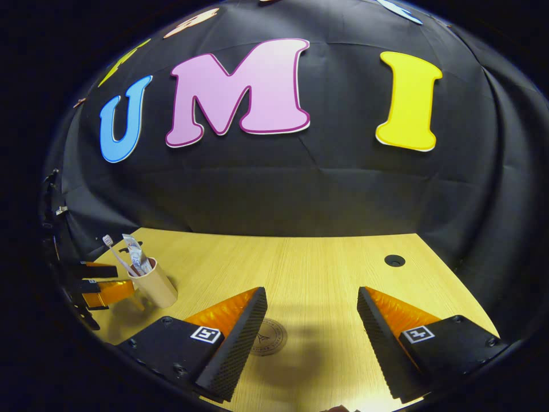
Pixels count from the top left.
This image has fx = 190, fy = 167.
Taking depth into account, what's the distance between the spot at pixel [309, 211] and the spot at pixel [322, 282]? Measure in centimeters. Estimated: 21.4 cm.
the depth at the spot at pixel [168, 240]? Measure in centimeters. The camera is 57.5 cm from the spot at pixel [168, 240].
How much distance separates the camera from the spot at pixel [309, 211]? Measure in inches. Close to 19.0 in.
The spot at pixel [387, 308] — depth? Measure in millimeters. Approximately 87 mm.
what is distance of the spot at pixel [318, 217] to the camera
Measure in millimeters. Approximately 492 mm.
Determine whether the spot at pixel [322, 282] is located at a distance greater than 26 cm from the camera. Yes.
